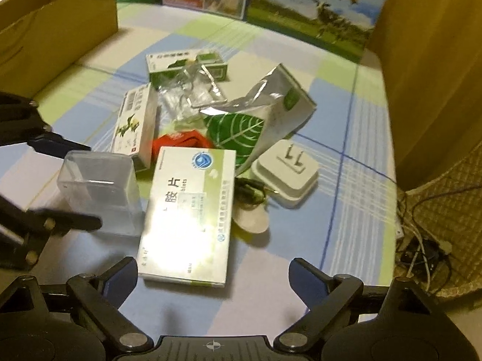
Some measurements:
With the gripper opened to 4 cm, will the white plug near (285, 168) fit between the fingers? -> No
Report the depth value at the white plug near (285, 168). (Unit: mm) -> The white plug near (285, 168) sits about 273 mm away.
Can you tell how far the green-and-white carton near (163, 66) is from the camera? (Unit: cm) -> About 35.3 cm from the camera.
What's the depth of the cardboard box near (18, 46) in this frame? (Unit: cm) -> It's 26.5 cm away.
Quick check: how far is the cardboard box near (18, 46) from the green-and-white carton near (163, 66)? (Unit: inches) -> Just about 8.7 in.
